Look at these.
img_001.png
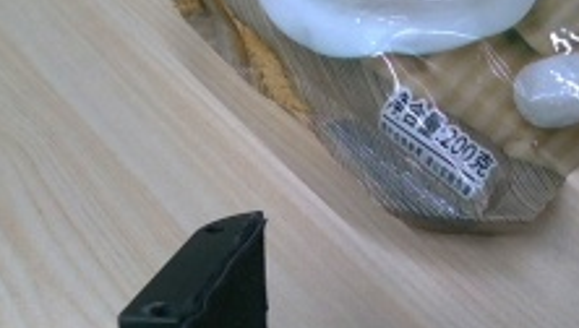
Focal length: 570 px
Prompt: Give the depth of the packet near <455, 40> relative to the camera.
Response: 14.9 cm

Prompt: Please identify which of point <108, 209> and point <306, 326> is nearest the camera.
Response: Point <306, 326>

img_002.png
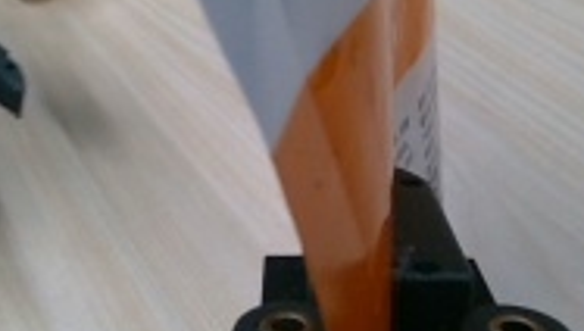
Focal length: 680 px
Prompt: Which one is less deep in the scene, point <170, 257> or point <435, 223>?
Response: Point <435, 223>

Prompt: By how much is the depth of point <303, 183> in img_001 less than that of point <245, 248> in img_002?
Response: 8.2 cm

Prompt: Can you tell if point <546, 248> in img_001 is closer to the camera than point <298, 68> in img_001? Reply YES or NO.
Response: YES

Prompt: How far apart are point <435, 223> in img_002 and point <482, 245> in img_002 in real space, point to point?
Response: 15.3 cm

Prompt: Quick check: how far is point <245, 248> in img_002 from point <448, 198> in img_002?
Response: 7.6 cm

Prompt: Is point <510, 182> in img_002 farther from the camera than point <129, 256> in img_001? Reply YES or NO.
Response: YES

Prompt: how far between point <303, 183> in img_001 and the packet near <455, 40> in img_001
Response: 5.8 cm

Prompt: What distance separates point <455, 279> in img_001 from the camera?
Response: 14.0 cm

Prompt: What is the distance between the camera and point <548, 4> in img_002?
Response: 30.4 cm

